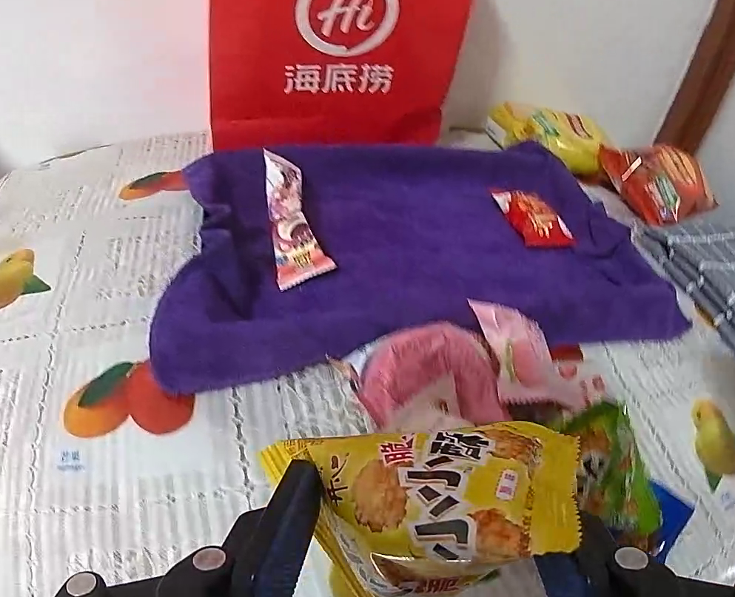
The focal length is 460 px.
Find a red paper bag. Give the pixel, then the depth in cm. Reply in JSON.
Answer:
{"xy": [346, 27], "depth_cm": 33.7}

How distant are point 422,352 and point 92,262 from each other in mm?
260

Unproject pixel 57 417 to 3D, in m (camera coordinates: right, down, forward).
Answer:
(-0.179, 0.060, 0.209)

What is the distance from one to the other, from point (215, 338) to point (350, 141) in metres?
0.270

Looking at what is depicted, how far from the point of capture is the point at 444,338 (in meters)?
0.219

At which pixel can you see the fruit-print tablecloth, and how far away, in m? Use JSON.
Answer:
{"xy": [57, 507], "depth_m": 0.173}

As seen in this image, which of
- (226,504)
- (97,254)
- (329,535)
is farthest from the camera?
(97,254)

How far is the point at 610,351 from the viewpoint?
28.8 centimetres

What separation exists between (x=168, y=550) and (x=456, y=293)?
0.235m

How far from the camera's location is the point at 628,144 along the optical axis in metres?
0.649

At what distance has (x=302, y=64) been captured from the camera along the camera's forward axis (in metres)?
0.355

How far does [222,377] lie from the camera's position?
230 mm

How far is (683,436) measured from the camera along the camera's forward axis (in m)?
0.239

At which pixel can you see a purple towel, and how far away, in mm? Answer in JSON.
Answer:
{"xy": [412, 256], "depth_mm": 331}

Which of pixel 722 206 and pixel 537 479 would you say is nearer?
pixel 537 479

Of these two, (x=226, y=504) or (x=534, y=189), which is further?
(x=534, y=189)

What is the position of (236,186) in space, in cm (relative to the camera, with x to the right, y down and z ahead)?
(-10.7, -9.2, 35.4)

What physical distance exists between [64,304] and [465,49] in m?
0.495

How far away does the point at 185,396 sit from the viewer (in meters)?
0.229

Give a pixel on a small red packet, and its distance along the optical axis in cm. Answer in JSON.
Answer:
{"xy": [534, 219], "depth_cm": 36.3}

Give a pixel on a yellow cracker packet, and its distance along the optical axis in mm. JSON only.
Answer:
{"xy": [449, 507], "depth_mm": 84}

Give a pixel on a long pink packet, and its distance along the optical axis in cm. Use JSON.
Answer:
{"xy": [294, 223], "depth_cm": 30.4}

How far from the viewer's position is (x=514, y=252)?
352 mm
